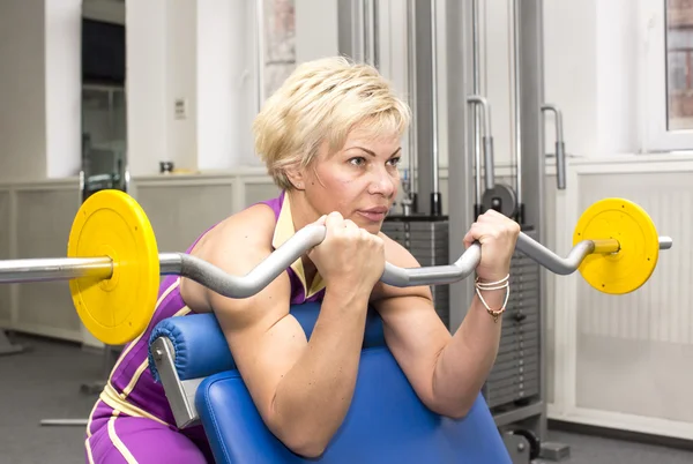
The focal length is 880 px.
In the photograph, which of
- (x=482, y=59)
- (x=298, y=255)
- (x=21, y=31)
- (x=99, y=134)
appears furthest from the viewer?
(x=21, y=31)

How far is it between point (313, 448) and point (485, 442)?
0.40m

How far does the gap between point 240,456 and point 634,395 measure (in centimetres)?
247

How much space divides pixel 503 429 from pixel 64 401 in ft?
6.95

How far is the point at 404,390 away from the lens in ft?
4.85

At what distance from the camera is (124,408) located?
5.06 feet

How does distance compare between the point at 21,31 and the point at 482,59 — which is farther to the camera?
the point at 21,31

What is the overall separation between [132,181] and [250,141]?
30.3 inches

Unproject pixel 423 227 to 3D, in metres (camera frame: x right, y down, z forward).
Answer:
(0.26, -0.01, 2.97)

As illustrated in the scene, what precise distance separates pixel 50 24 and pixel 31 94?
1.64 feet

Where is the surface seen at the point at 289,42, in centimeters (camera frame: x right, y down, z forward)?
(-33, -109, 505)

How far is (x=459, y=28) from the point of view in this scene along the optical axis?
2791 mm

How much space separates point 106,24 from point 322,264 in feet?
13.5

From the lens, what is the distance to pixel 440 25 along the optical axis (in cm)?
382

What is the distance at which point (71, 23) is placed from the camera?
5641 millimetres

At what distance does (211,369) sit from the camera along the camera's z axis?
133 centimetres

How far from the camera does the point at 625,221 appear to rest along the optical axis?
1.73m

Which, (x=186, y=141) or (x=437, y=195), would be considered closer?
(x=437, y=195)

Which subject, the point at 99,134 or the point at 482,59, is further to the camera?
the point at 99,134

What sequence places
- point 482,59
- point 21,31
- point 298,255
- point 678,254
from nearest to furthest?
point 298,255, point 678,254, point 482,59, point 21,31

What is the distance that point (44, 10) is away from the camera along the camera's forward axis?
560 centimetres

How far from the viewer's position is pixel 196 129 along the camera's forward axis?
5180mm

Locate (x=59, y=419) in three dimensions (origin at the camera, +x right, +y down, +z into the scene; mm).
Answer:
(-1228, 803, 3754)
